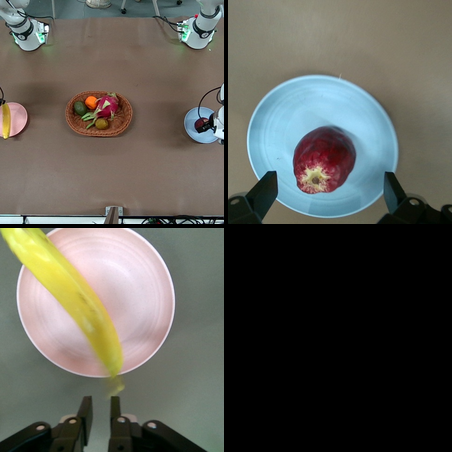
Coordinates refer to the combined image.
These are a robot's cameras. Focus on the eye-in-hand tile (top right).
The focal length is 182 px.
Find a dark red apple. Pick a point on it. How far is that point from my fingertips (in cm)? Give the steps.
Where the fingertips would meet: at (330, 182), depth ≈ 16.4 cm
Dark red apple: at (325, 159), depth ≈ 17.4 cm
Ahead = object depth - fingertip depth = 17.4 - 16.4 = 1.0 cm
Right of the fingertips ≈ -0.6 cm
Down from the fingertips ≈ -1.8 cm
Straight-line distance = √(ahead² + right² + down²) = √(1.0² + (-0.6)² + (-1.8)²) = 2.1 cm
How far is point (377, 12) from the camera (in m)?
0.214
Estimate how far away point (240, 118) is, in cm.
26.3
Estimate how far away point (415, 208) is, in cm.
9.9
